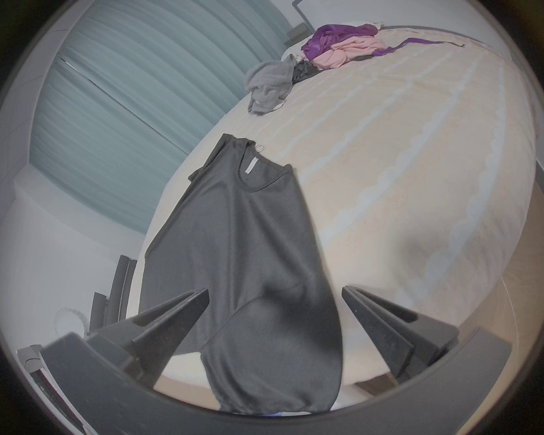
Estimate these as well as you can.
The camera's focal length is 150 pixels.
(1) Who is nearer to the camera, the spot at (380, 174) or the spot at (306, 325)? Tell me briefly.
Solution: That would be the spot at (306, 325).
(2) the spot at (243, 192) or the spot at (177, 186) nearer to camera
Tell me briefly.
Solution: It looks like the spot at (243, 192) is nearer.
(3) How far do you reckon the spot at (243, 192) is from the spot at (306, 325) (millimetres)? Tell me briefly.
Solution: The distance is about 194 millimeters.
(4) What's the distance from my viewpoint to the spot at (281, 204) (millimetres)? Tell me briefly.
Solution: 168 millimeters.
(5) Determine whether the spot at (372, 174) or the spot at (335, 141) is closer to the camera. Tell me briefly.
Solution: the spot at (372, 174)
